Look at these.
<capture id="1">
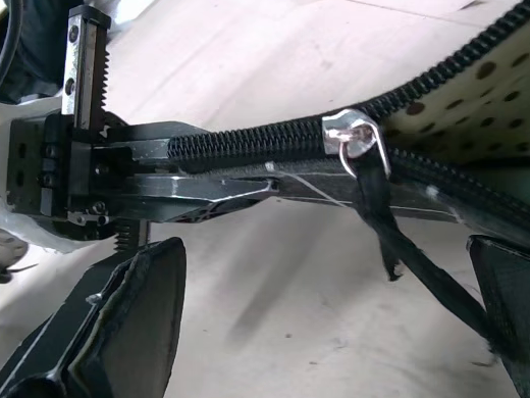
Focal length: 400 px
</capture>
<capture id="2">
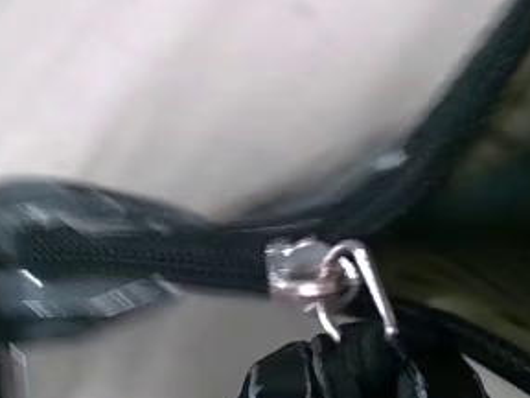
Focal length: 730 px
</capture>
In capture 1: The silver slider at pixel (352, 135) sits 7.0cm from the camera.
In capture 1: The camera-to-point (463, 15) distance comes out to 22.5cm.
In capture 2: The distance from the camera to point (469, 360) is 8.0cm.
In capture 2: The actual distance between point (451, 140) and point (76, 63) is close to 31.7cm.
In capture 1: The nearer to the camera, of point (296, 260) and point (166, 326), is point (166, 326).
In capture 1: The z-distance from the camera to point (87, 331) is 6.1cm.
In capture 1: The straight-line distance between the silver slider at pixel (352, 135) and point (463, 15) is 20.5cm.
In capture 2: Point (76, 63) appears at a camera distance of 37.5cm.
